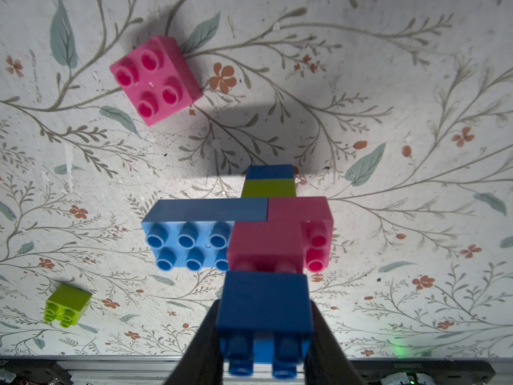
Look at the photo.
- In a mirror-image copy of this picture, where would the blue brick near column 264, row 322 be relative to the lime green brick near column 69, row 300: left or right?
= left
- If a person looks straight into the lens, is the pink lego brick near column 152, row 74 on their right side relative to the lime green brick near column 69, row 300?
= no
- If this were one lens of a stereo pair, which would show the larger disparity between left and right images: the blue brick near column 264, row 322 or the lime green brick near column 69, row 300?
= the blue brick
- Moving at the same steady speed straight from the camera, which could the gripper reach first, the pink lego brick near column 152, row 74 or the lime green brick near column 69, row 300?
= the pink lego brick
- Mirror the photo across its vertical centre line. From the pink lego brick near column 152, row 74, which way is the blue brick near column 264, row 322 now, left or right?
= left
